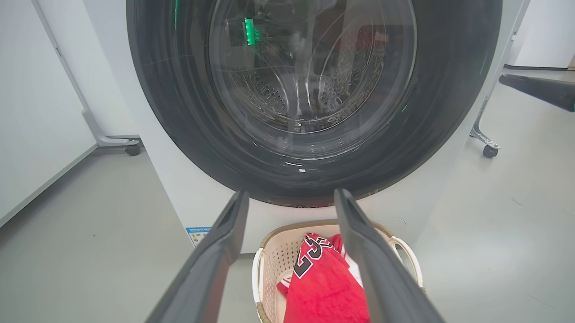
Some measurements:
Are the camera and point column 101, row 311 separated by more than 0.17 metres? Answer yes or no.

yes

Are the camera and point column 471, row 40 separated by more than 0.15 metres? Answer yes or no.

yes

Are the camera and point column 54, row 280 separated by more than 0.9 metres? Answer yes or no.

no

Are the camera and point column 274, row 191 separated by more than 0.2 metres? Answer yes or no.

yes

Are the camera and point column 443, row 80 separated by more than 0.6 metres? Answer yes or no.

no

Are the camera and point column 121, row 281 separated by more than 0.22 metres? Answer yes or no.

yes

